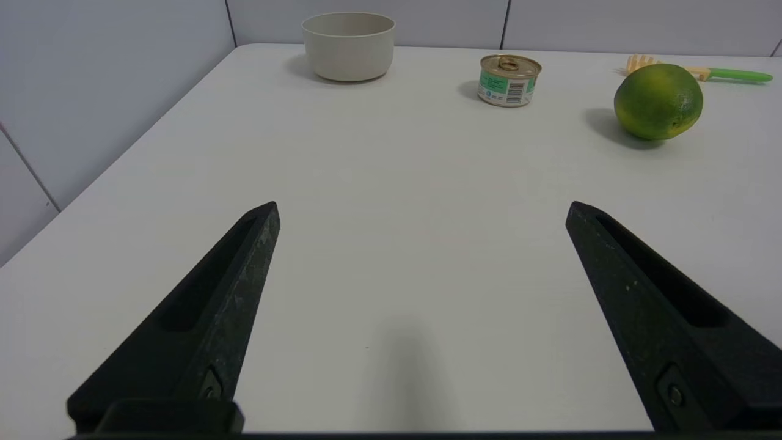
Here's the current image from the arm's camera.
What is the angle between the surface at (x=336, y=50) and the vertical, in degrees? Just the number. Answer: 8
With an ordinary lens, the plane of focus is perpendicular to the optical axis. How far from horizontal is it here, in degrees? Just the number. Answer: 50
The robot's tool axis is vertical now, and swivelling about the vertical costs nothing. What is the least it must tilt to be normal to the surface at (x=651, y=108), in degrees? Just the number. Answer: 80
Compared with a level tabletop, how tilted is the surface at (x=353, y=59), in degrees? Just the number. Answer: 80
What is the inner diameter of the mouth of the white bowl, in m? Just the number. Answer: 0.105
